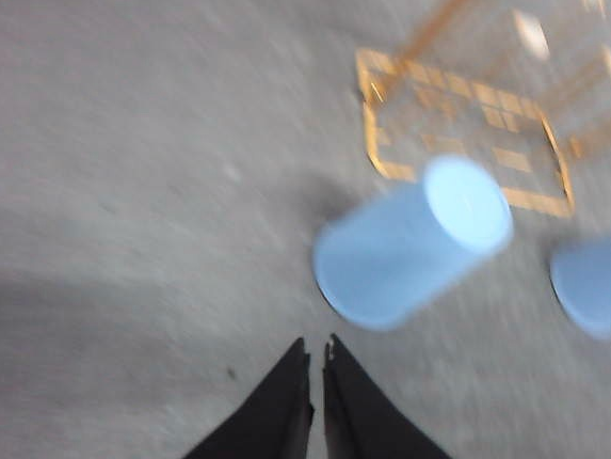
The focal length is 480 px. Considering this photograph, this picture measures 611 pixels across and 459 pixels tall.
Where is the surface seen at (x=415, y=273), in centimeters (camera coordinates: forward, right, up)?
(27.6, 6.3, -2.5)

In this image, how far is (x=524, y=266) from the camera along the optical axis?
429 mm

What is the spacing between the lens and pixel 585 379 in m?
0.395

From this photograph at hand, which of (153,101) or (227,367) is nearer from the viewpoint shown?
(227,367)

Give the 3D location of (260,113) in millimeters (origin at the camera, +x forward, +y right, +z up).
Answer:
(389, -36, 92)

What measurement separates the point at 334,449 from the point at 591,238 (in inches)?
18.97

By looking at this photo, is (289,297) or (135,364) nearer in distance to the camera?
(135,364)

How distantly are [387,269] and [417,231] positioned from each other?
0.126 feet

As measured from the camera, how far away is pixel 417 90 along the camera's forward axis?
0.483 m

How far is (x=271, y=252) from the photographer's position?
0.335m

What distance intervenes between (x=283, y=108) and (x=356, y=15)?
0.172 meters

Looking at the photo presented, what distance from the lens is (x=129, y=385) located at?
26.2cm

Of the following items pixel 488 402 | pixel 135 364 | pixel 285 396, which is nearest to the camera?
pixel 285 396

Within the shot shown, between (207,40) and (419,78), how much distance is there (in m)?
0.216

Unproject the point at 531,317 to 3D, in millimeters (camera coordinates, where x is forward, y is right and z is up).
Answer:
(403, 190, -74)

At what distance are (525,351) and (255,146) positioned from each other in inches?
10.54

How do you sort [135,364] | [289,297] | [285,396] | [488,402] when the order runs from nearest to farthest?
[285,396]
[135,364]
[289,297]
[488,402]

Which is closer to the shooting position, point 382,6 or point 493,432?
point 493,432

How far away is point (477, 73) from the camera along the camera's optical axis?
1.775ft

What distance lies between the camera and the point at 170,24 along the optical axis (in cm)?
39.6

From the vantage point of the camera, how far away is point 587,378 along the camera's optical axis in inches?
15.59

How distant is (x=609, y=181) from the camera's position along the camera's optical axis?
54.6 centimetres

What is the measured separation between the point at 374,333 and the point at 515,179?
9.70 inches
